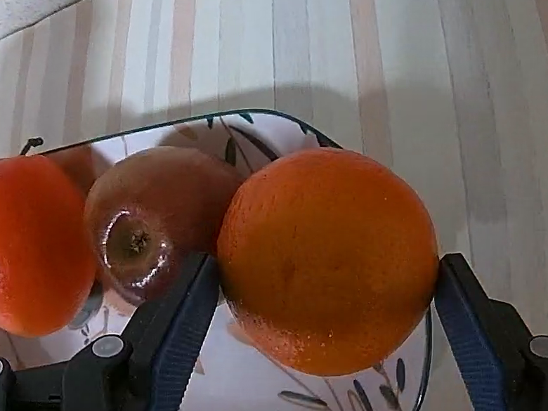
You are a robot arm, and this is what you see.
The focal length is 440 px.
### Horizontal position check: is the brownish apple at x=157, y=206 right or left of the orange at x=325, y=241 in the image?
left

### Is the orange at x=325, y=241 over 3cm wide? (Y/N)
Y

